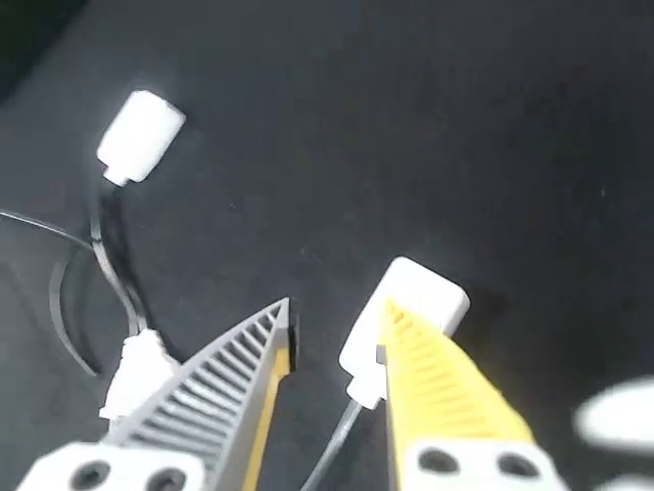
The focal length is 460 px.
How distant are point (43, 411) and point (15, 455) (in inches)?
1.10

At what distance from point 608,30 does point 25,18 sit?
39.5 centimetres

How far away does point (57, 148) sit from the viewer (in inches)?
11.86

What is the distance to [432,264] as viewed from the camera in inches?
7.47

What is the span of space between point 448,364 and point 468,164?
0.381 ft

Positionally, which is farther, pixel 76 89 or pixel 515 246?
pixel 76 89

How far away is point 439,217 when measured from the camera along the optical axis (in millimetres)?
194

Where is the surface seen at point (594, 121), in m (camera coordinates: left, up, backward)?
(-0.108, 0.046, -0.182)

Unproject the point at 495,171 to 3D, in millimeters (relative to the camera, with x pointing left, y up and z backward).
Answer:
(-73, 28, -191)

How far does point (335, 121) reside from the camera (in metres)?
0.23

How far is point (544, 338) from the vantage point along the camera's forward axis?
6.62 inches

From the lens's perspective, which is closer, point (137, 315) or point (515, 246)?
point (515, 246)

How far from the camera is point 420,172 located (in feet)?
0.67

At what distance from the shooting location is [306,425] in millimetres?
192

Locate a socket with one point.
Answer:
(409,303)

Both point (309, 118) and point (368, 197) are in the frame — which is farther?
point (309, 118)

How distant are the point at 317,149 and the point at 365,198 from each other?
3.7 cm

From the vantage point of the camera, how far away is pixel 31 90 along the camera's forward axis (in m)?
0.34
